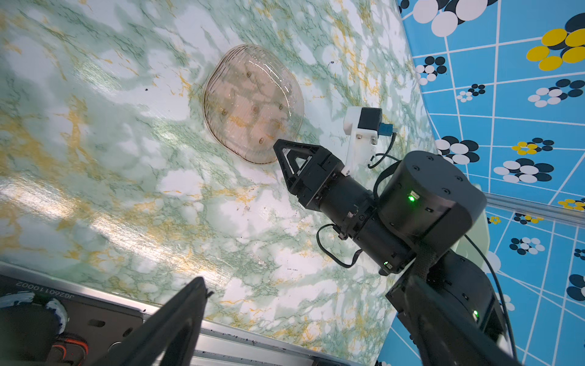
- From the camera's point of view, which is nearer: the point at [142, 20] or the point at [347, 299]?
- the point at [142, 20]
- quick check: the point at [421, 101] or the point at [76, 279] closer to cam?
- the point at [76, 279]
- I need the actual distance from the point at [506, 277] to the point at [142, 20], not the on-screen one.
- 1089mm
- How far is the point at [319, 170] from me, looking through this camera?
- 234mm
